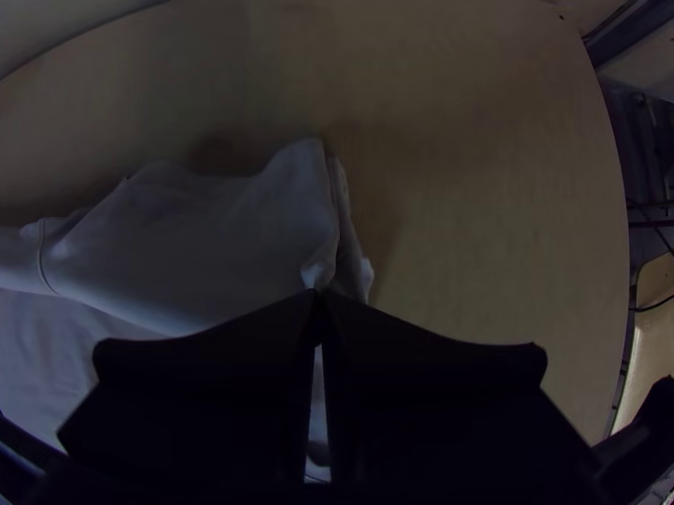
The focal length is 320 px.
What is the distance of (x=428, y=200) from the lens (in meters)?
0.215

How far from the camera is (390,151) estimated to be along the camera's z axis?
0.694ft

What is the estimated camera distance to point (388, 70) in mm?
209

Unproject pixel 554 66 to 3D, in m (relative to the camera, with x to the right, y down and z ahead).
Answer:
(0.214, -0.168, 0.217)

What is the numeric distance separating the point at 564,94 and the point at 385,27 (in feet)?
0.591

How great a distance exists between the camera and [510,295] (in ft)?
0.732

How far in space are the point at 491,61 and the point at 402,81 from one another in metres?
0.091

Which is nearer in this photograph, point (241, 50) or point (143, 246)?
point (143, 246)

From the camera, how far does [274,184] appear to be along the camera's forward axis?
0.176 meters

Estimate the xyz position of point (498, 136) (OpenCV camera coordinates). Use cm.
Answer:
(12.7, -8.7, 21.6)

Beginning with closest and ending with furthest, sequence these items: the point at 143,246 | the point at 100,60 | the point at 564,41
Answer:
the point at 143,246
the point at 100,60
the point at 564,41

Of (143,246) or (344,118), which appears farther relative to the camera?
(344,118)

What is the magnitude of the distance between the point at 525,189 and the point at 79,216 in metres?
0.347

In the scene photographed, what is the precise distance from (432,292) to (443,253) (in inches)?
1.09

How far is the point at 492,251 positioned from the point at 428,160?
0.083m

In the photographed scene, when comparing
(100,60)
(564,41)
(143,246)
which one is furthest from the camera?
(564,41)

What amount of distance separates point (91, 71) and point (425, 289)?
33.8 centimetres

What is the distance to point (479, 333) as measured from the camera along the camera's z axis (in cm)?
22.3

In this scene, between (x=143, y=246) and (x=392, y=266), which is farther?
(x=392, y=266)

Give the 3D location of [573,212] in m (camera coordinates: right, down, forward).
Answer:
(0.206, -0.027, 0.224)

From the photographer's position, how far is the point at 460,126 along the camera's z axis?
0.214m

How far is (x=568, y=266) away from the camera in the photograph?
226 mm

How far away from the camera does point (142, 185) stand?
17.5 centimetres
